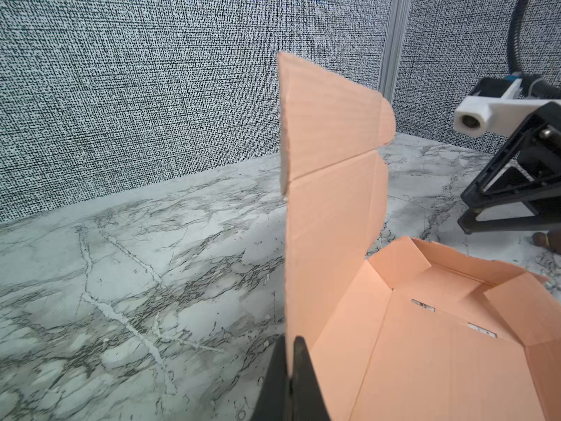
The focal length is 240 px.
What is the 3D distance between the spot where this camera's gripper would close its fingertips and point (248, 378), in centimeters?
10.4

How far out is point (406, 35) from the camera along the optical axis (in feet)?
2.184

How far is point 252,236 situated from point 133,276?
0.460 ft

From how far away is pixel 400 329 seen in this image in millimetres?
188

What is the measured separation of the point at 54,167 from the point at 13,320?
0.284 m

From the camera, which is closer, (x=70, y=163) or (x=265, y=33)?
(x=70, y=163)

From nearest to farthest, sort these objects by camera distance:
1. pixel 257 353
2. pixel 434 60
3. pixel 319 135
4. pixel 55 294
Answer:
1. pixel 319 135
2. pixel 257 353
3. pixel 55 294
4. pixel 434 60

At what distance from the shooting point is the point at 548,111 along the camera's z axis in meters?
0.170

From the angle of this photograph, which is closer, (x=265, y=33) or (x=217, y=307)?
(x=217, y=307)

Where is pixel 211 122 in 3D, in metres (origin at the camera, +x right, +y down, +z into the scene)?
(-0.150, -0.179, 0.523)

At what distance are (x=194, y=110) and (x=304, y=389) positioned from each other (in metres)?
0.528

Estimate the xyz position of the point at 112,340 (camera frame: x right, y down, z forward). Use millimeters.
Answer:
(-143, 104, 203)

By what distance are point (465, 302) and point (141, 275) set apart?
1.058ft

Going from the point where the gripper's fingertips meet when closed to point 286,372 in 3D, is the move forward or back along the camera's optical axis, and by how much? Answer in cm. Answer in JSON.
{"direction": "back", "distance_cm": 2.1}

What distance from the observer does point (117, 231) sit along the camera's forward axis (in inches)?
13.35

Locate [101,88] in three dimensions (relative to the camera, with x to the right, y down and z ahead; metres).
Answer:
(-0.301, -0.192, 0.408)

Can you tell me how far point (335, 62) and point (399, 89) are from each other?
0.765 ft

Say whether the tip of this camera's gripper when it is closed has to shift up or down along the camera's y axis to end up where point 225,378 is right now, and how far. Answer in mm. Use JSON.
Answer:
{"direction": "down", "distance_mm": 64}

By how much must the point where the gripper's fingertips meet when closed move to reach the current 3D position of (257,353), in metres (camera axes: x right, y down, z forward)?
(-0.020, 0.055, 0.093)

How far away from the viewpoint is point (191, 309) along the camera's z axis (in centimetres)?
22.5

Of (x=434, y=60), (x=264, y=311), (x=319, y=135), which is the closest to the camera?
(x=319, y=135)

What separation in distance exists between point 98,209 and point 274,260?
1.047 feet

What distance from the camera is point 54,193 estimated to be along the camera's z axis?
0.423 meters

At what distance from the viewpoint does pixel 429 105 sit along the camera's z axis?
65.8cm

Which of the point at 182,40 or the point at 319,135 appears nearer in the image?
the point at 319,135

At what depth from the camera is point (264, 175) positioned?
476mm

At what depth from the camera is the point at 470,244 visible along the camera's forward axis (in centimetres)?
27.6
